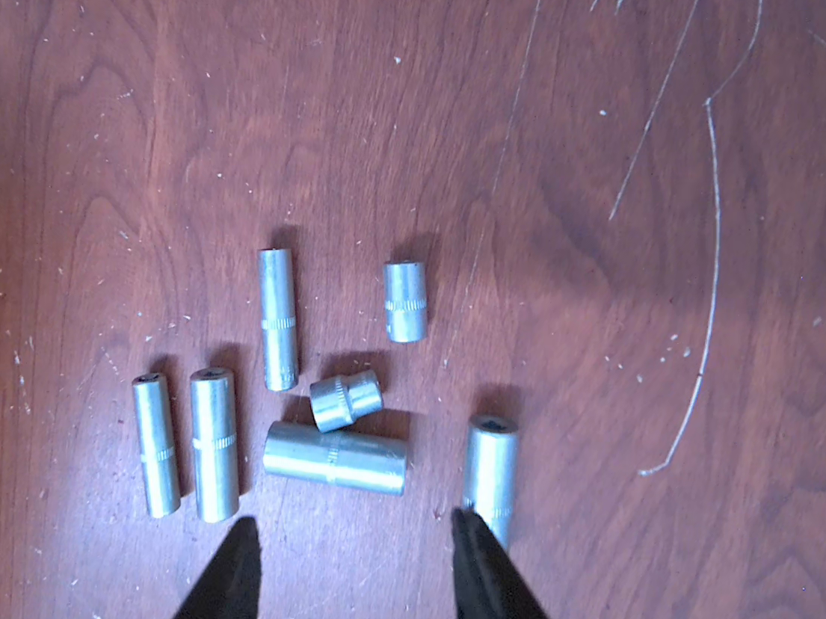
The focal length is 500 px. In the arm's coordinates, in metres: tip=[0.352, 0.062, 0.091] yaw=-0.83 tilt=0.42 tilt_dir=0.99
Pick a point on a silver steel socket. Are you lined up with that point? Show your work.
Silver steel socket: at (339, 460)
Going straight down, the gripper lands at: (396, 404)
Error right in the picture ≈ -0.017 m
Error up in the picture ≈ -0.013 m
Picture right, in the arm's axes = (cos(yaw), sin(yaw)) = (cos(-0.83), sin(-0.83)) = (0.675, -0.738)
Picture up, in the arm's axes = (-sin(yaw), cos(yaw)) = (0.738, 0.675)
Move = error right · picture right + error up · picture up = -0.017 · (0.675, -0.738) + (-0.013) · (0.738, 0.675) = (-0.021, 0.004) m
New position = tip + move = (0.352, 0.062) + (-0.021, 0.004) = (0.331, 0.066) m
Distance to move = √((-0.021)² + 0.004²) = 0.021 m
Lined up (within 0.02 m)? 0.021 ≥ 0.02, so no
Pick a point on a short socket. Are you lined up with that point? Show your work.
Short socket: at (344, 397)
Going straight down, the gripper lands at: (396, 404)
Error right in the picture ≈ -0.015 m
Error up in the picture ≈ 0.006 m
Picture right, in the arm's axes = (cos(yaw), sin(yaw)) = (cos(-0.83), sin(-0.83)) = (0.675, -0.738)
Picture up, in the arm's axes = (-sin(yaw), cos(yaw)) = (0.738, 0.675)
Move = error right · picture right + error up · picture up = -0.015 · (0.675, -0.738) + 0.006 · (0.738, 0.675) = (-0.006, 0.015) m
New position = tip + move = (0.352, 0.062) + (-0.006, 0.015) = (0.346, 0.077) m
Distance to move = √((-0.006)² + 0.015²) = 0.016 m
Lined up (within 0.02 m)? 0.016 < 0.02, so yes
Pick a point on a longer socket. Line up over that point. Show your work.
Longer socket: at (275, 260)
Going straight down, the gripper lands at: (396, 404)
Error right in the picture ≈ -0.040 m
Error up in the picture ≈ 0.047 m
Picture right, in the arm's axes = (cos(yaw), sin(yaw)) = (cos(-0.83), sin(-0.83)) = (0.675, -0.738)
Picture up, in the arm's axes = (-sin(yaw), cos(yaw)) = (0.738, 0.675)
Move = error right · picture right + error up · picture up = -0.040 · (0.675, -0.738) + 0.047 · (0.738, 0.675) = (0.008, 0.061) m
New position = tip + move = (0.352, 0.062) + (0.008, 0.061) = (0.360, 0.123) m
Distance to move = √(0.008² + 0.061²) = 0.062 m
Lined up before moving (within 0.02 m)? 0.062 ≥ 0.02, so no
